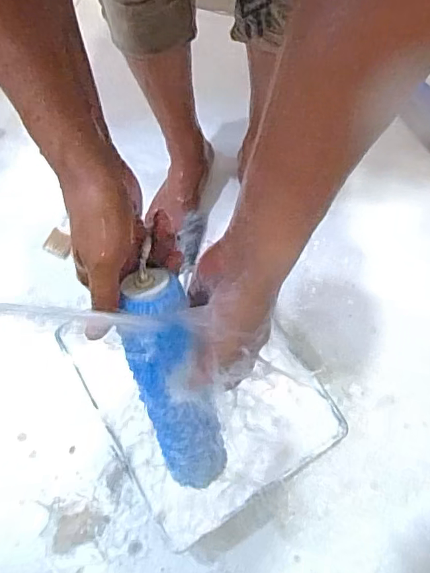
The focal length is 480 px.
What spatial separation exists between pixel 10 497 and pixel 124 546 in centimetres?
18.3

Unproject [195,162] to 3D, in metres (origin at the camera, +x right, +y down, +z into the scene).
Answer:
(-0.033, -0.210, 0.818)

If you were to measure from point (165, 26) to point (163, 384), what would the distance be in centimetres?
49.4

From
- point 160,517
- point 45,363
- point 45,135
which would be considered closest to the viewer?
point 45,135

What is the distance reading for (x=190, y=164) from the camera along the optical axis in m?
0.812

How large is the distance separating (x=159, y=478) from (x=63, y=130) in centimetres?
48.2

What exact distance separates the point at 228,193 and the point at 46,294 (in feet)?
1.229

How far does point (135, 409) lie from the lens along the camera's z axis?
68.1 cm

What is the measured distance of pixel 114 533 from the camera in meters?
0.673

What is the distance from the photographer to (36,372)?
77.4cm

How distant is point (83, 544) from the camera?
0.667 metres

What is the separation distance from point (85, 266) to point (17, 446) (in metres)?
0.508

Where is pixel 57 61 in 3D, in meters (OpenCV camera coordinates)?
(-0.108, -0.153, 0.330)

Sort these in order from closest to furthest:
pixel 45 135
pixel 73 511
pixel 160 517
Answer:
pixel 45 135 → pixel 160 517 → pixel 73 511

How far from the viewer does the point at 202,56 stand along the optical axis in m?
0.858

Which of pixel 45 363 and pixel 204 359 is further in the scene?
pixel 45 363

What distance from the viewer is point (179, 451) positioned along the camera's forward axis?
43.8 centimetres

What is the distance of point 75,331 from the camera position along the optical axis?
70.9 cm

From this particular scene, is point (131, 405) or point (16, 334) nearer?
point (131, 405)

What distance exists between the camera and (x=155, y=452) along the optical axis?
659mm

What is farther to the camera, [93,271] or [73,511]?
[73,511]

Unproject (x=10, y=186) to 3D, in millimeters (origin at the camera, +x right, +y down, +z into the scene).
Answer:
(-386, -189, 907)

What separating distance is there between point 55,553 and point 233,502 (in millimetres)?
263
